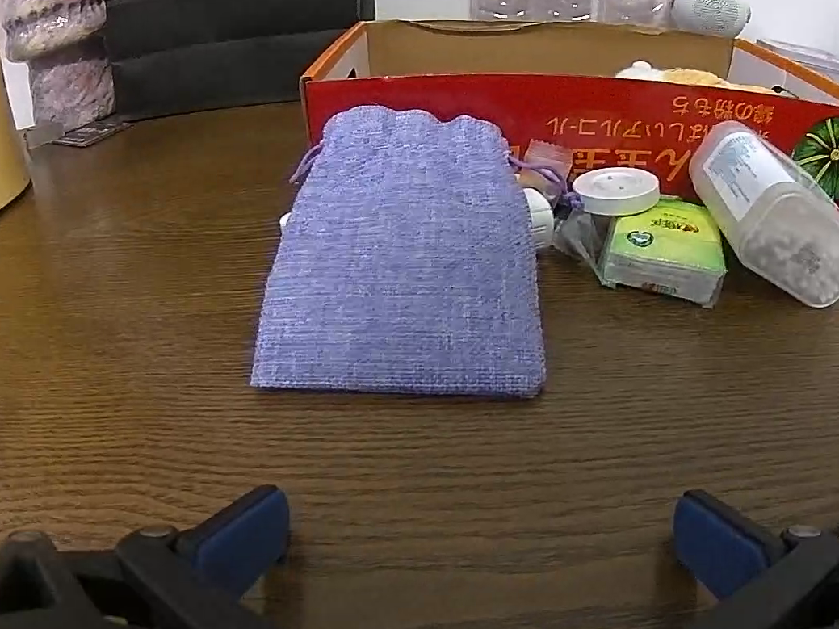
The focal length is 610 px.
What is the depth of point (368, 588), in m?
0.14
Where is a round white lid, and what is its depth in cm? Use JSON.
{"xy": [622, 191], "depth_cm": 26.0}
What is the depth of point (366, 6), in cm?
49.8
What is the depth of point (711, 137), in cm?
26.8
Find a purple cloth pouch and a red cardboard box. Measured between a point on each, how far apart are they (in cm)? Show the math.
Purple cloth pouch: pixel (400, 266), depth ≈ 20.7 cm
Red cardboard box: pixel (594, 110), depth ≈ 27.5 cm
Offset in the image plane ≈ 12.0 cm
Depth offset = 27.5 − 20.7 = 6.8 cm
Distance = √(offset in the image plane² + depth offset²) = √(12.0² + 6.8²) = 13.8 cm
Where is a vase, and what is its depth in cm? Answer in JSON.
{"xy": [57, 18], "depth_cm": 41.5}
